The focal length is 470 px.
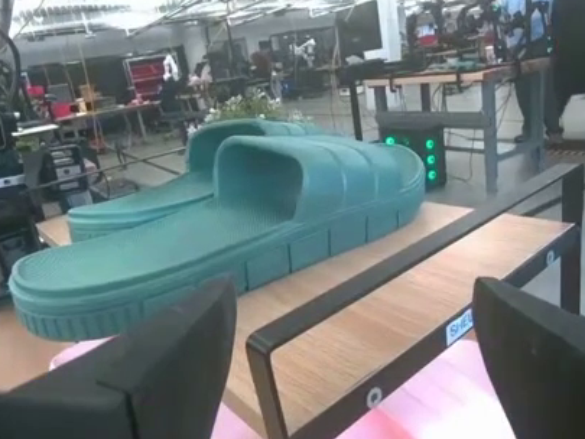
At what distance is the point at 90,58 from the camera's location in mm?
3985

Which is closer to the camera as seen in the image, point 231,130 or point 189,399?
point 189,399

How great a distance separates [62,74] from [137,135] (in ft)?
2.45

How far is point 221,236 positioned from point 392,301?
0.09 metres

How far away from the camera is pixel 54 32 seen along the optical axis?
389.7 cm

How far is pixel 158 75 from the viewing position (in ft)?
13.45

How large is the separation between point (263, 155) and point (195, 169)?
0.14 m

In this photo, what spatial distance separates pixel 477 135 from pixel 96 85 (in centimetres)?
309.0

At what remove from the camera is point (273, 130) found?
357mm

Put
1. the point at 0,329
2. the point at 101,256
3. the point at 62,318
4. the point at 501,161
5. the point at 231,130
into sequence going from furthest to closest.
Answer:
the point at 501,161 > the point at 0,329 > the point at 231,130 > the point at 101,256 > the point at 62,318

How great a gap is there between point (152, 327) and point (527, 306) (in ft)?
0.22

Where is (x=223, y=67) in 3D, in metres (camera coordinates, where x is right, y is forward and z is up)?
(-0.595, 4.124, 1.321)

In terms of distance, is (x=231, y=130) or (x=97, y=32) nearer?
(x=231, y=130)

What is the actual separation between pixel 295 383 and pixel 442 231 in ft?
0.26

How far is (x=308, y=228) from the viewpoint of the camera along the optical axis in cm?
23.8

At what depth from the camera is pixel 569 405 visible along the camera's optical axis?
0.07 meters

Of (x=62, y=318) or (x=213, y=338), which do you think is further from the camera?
(x=62, y=318)

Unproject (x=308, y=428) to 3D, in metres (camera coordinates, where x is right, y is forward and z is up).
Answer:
(0.005, 0.142, -0.064)

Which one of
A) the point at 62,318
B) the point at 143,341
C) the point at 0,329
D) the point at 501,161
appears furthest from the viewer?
the point at 501,161

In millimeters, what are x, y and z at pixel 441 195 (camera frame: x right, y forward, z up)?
(963, 2999, 154)

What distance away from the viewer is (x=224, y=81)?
13.624ft

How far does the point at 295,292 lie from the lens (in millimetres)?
222

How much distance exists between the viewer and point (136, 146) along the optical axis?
418.5cm
